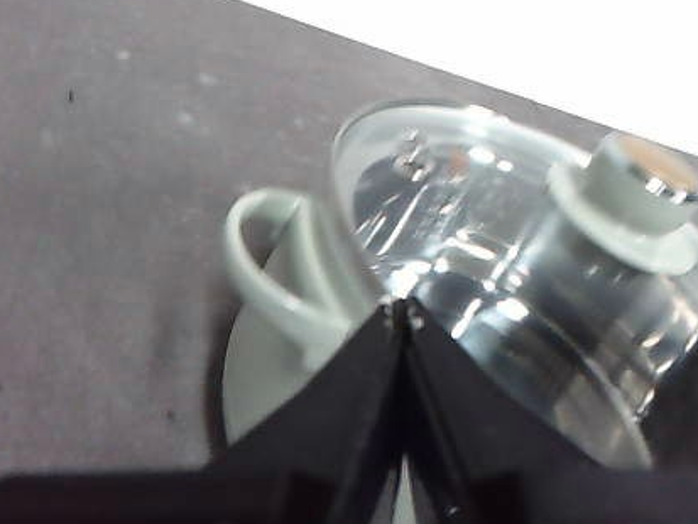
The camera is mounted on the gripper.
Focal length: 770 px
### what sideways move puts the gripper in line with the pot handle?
29mm to the left

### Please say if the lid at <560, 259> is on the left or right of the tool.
right

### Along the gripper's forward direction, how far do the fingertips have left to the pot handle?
approx. 106mm

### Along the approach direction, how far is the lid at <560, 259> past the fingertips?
approx. 205mm

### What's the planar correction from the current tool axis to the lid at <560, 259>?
74mm to the right, then 93mm down

